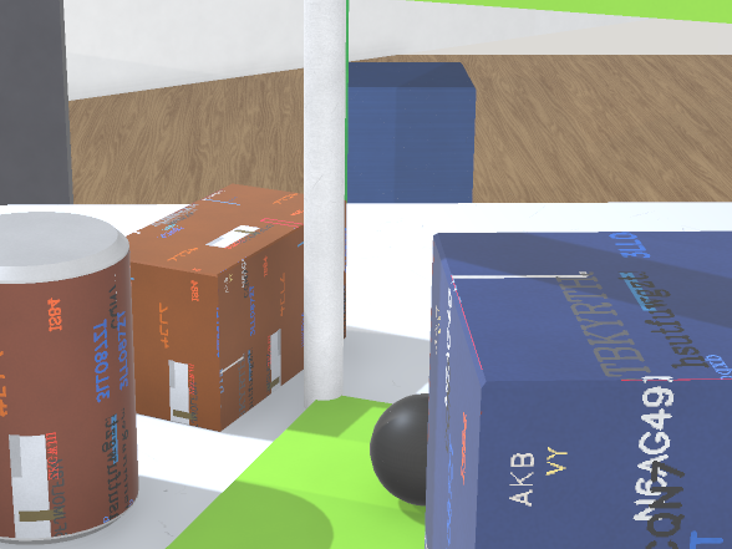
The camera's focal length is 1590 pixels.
From where the picture was taken, the can located at <40, 375> is about 0.57 metres away.
The box located at <219, 305> sits 0.67 metres from the camera.
As the crow flies, the can located at <40, 375> to the box located at <219, 305> is 0.12 metres.
Straight-line distance, point <51, 13> to point <441, 457>: 1.82 metres.
